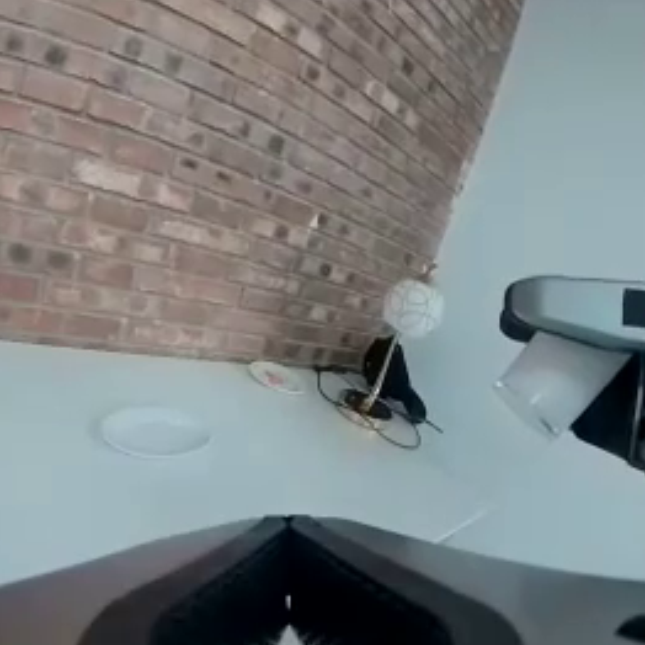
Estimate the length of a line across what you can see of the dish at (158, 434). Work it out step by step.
Actual span ≈ 17.4 cm
Edge pixels: (99, 432), (208, 432)
Span in the image = 208 - 99 = 109 px
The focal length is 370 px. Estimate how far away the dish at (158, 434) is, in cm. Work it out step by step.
Depth = focal length × actual span / span in the image = 370 × 17.4 / 109 = 59.1 cm
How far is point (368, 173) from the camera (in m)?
0.910
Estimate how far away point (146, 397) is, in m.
0.654
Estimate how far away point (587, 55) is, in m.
0.797
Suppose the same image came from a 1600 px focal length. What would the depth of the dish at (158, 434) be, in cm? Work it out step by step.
Depth = focal length × actual span / span in the image = 1600 × 17.4 / 109 = 255.4 cm
